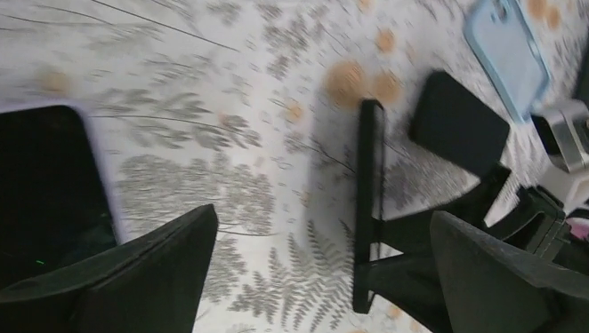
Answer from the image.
A straight line from the point at (434, 177) to the blue case @ (507, 47) would be 16.8cm long.
A straight line from the point at (394, 68) to the point at (400, 249) would be 15.4cm long.
A straight line from the point at (79, 209) to the point at (463, 86) would be 32.8cm long.
